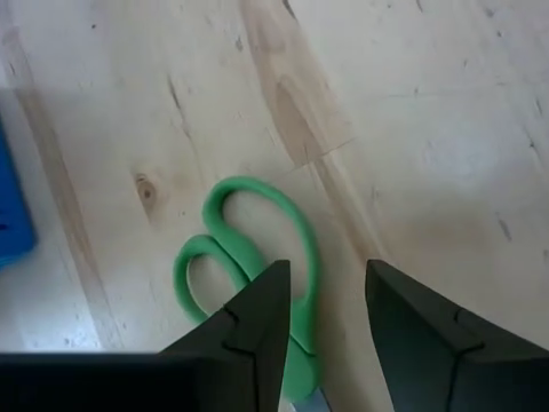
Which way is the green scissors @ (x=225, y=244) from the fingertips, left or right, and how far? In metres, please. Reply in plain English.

I'd say 0.036 meters to the left.

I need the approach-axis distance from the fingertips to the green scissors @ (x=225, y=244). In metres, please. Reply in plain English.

About 0.027 meters, forward only.

